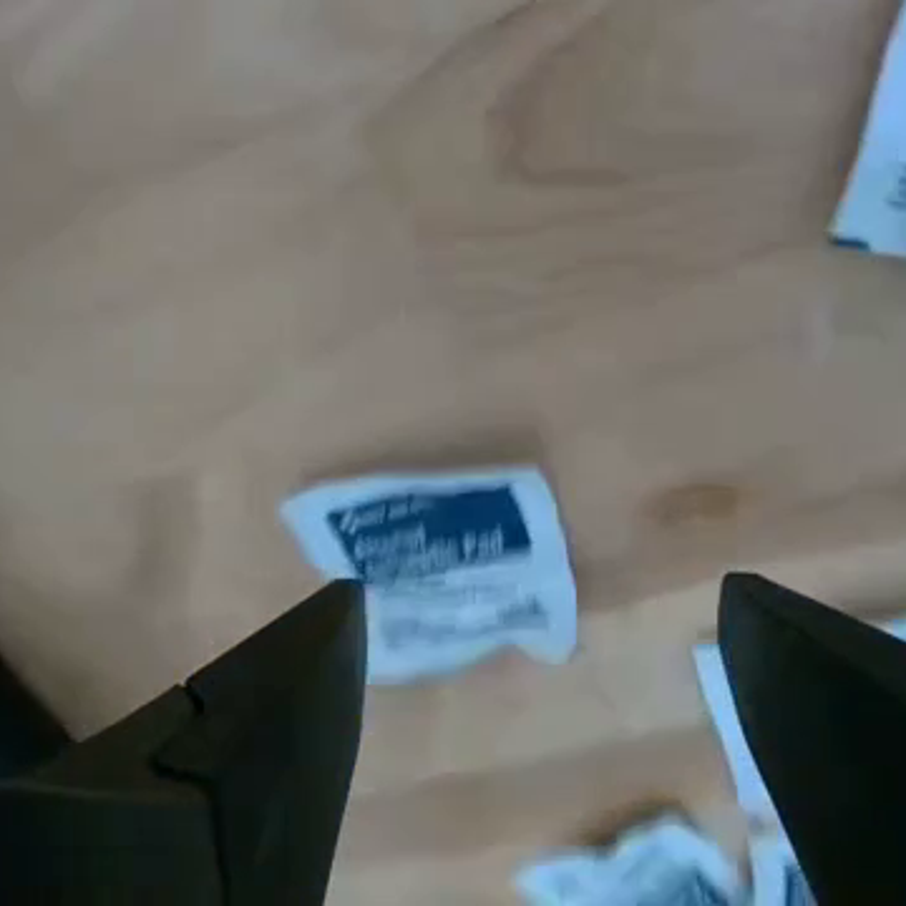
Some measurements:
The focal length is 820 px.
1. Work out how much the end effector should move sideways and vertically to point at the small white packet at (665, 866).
4.0 centimetres right, then 10.9 centimetres down
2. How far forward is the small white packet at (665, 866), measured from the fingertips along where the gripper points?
5.9 centimetres
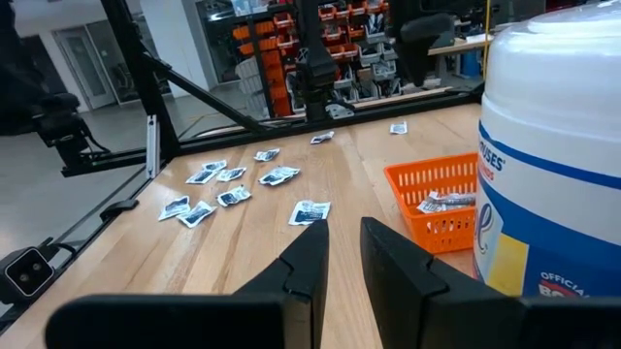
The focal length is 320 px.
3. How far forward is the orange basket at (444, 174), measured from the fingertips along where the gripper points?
25.5 centimetres
